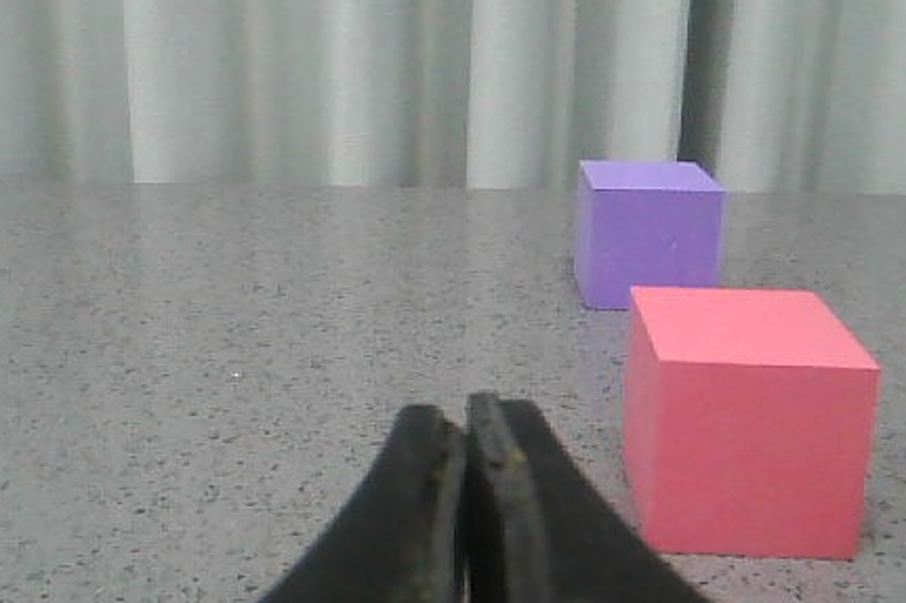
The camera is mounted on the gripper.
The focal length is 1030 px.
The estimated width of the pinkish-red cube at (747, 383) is 73mm.
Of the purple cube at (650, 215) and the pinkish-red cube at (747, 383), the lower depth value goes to the pinkish-red cube.
